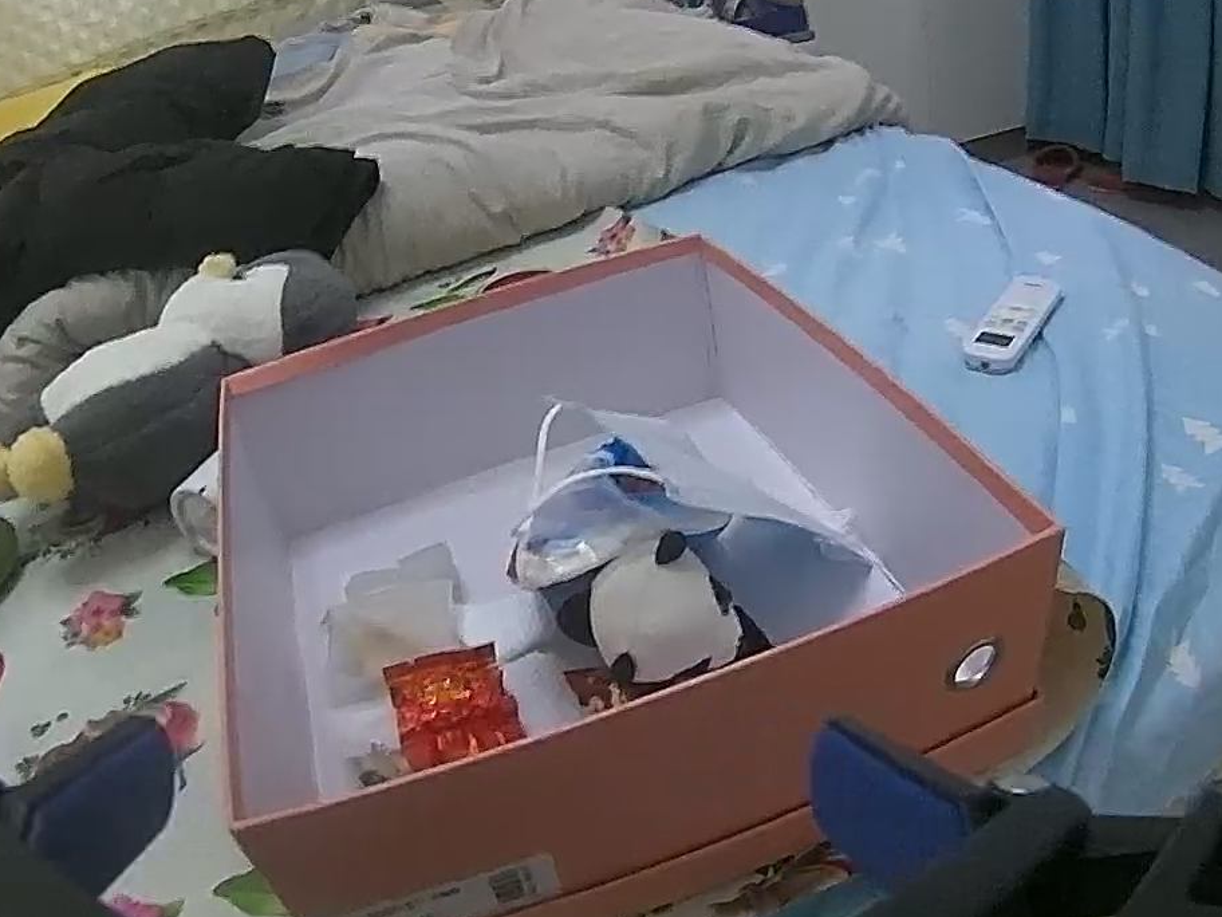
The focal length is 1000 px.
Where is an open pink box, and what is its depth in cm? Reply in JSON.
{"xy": [613, 774], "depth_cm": 31.4}
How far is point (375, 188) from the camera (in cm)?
87.0
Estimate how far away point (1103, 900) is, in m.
0.08
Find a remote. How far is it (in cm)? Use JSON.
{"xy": [1014, 325], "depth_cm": 62.7}
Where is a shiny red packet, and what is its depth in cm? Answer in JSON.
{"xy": [452, 700], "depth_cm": 43.4}
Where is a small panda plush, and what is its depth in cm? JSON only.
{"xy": [659, 613], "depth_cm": 38.2}
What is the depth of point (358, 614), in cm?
48.4
